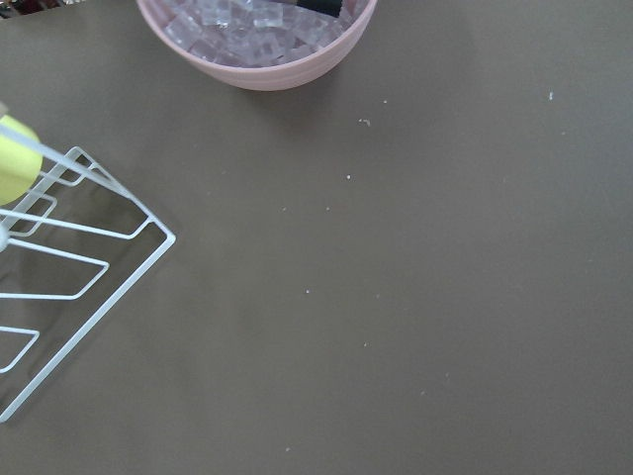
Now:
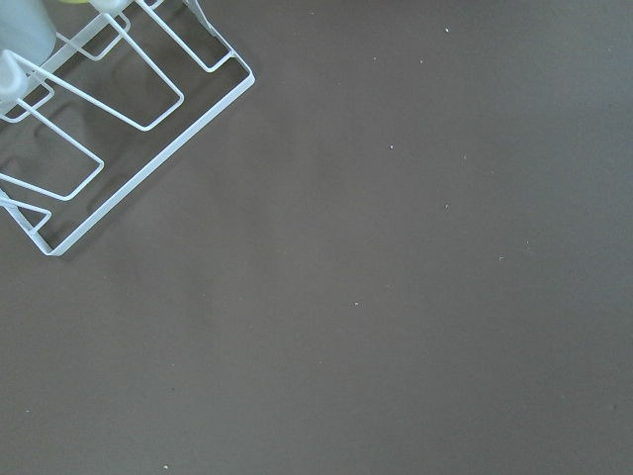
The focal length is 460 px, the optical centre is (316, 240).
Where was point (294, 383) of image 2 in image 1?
out of view
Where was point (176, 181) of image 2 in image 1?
[108, 342]
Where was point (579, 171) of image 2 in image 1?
[487, 300]
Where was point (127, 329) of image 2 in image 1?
out of view
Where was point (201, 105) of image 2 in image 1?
[125, 269]
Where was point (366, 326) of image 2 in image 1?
[296, 473]
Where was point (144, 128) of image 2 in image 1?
[74, 296]
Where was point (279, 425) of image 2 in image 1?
out of view
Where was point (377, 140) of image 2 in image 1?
[293, 285]
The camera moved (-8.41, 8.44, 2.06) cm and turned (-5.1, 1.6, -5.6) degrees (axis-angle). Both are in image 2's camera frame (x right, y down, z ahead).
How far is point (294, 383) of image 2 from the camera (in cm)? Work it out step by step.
In image 1: out of view, so can't triangulate
Depth ≈ 37.1 cm
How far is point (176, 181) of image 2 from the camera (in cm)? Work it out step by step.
In image 1: (108, 342)
Lens distortion: small
Without the rotation = (108, 342) rotated by (5.1, -1.6, 5.6) degrees = (88, 280)
Disparity in y = 280 − 181 = 99 px
Pixels from centre = 280 − 240 = 40 px
Depth = (focal length × move down − pixels from centre × move ahead) / disparity = (460 × 8.44 − 40 × 2.06) / 99 = (3882.4 − 82.4) / 99 = 3800 / 99 = 38.4 cm
